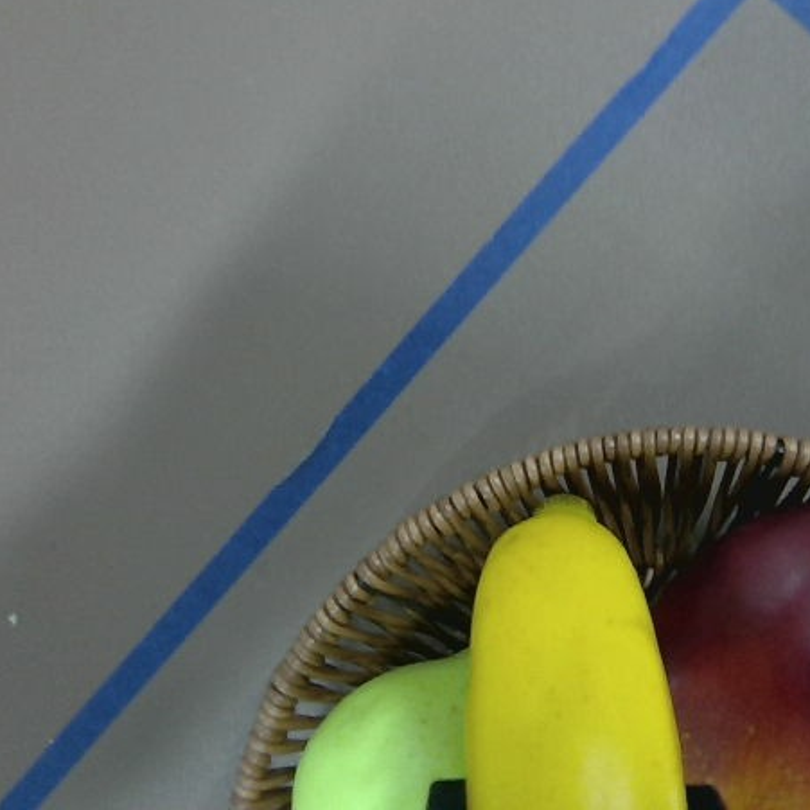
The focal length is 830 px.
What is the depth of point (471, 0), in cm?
24.2
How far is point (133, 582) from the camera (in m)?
0.253
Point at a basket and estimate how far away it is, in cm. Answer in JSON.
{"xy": [667, 487], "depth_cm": 21.8}
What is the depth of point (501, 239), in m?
0.244
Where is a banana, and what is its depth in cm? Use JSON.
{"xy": [570, 721], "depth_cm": 12.9}
